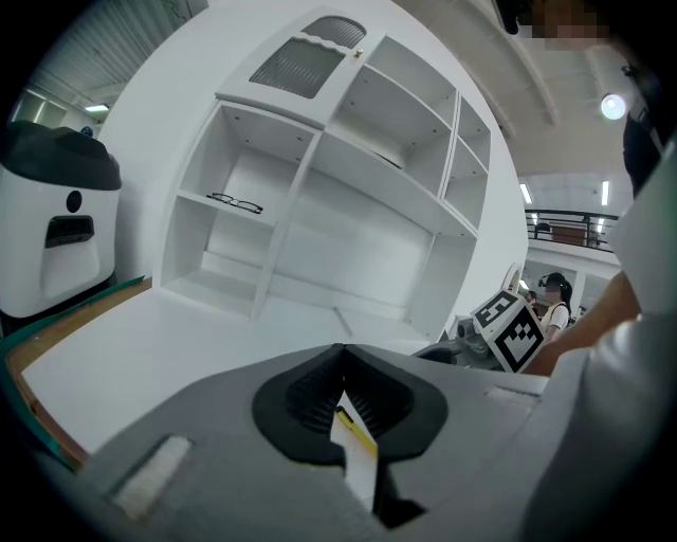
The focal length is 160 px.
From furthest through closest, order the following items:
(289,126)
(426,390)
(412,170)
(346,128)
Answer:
(412,170) → (346,128) → (289,126) → (426,390)

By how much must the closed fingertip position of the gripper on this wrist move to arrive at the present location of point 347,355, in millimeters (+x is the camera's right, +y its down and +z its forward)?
(-4, 4, -14)

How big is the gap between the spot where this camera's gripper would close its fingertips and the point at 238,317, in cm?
35.9

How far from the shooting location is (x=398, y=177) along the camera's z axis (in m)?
0.408

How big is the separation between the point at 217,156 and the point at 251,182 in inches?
6.57

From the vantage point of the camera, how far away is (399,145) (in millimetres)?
615

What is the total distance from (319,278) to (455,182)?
856mm

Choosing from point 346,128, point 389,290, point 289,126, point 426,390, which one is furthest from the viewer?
point 389,290

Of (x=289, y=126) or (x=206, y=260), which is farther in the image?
(x=206, y=260)

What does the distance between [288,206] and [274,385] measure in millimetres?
348

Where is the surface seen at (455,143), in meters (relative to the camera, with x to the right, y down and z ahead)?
(0.427, -0.461, 0.429)

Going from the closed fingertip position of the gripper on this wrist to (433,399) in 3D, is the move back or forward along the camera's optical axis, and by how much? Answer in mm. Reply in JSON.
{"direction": "back", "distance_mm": 67}

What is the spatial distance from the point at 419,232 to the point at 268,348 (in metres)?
0.784

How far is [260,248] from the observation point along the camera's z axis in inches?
21.79

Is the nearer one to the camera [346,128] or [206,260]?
[206,260]

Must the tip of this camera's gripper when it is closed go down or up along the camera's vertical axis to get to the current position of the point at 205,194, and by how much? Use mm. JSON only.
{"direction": "up", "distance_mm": 267}

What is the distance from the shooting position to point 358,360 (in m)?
0.085

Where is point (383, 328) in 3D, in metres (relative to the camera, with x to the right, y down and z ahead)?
(0.171, 0.248, 0.607)

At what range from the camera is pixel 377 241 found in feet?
2.245

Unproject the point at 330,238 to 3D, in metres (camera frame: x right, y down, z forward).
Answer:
(-0.040, -0.112, 0.623)

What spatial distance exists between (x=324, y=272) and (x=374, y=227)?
290 millimetres

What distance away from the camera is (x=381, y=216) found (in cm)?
66.7

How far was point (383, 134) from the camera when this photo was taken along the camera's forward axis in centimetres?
58.4

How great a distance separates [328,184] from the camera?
1.892 feet

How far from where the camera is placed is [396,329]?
64.6cm

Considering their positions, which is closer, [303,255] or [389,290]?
[303,255]

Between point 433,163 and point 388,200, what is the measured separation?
0.738 ft
